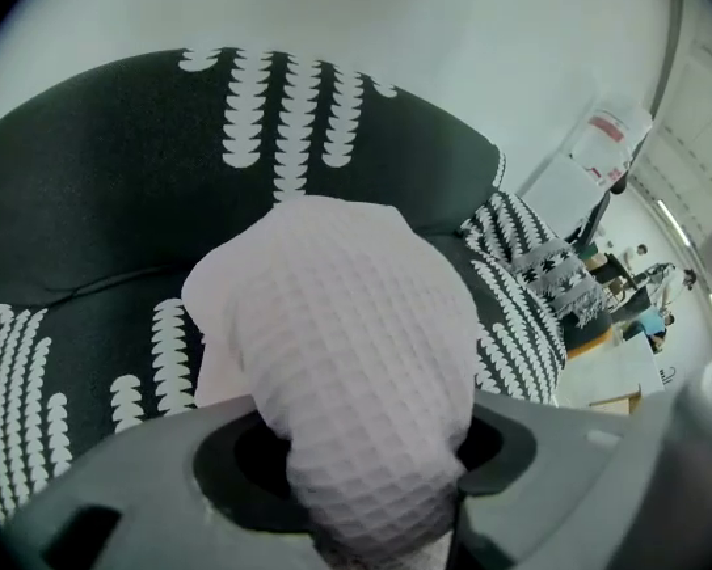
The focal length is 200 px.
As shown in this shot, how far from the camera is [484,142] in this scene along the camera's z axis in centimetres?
40.5

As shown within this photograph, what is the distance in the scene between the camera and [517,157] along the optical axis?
0.55 metres

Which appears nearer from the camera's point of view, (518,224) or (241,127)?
(241,127)

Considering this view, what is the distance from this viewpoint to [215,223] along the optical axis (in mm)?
255

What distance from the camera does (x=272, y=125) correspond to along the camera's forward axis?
0.684ft

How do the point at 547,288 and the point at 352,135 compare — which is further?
the point at 547,288

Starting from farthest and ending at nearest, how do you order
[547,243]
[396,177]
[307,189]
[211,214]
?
[547,243]
[396,177]
[307,189]
[211,214]

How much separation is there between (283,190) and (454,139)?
1.250 feet

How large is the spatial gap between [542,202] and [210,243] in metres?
1.25

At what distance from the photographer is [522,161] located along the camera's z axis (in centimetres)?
58.0

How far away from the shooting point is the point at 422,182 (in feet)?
1.26

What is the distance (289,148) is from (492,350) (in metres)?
0.48

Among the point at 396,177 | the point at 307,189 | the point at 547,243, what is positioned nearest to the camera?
the point at 307,189

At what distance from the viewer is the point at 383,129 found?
278mm

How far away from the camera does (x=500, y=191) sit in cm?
51.4

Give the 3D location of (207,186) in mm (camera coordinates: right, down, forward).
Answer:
(-198, -131, 217)

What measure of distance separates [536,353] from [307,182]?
60.7 cm

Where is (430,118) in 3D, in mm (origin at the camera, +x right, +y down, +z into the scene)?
(139, -326, 302)

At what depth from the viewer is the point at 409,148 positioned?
0.32 m

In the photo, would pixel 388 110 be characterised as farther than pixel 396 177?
No

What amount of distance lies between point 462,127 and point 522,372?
0.56 m

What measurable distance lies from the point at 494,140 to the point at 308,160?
1.949 ft

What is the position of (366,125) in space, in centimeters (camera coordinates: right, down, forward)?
(1.3, -25.2, 26.3)
